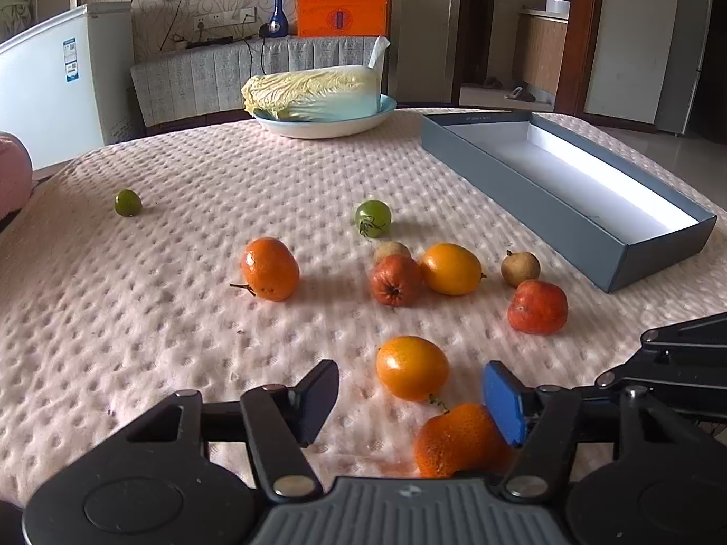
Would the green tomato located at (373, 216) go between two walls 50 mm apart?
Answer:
Yes.
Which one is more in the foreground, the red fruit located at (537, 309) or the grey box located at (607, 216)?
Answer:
The red fruit.
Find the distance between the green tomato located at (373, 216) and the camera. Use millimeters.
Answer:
Around 290 mm.
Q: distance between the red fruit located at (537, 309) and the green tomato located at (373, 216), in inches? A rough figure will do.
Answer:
Around 6 in.
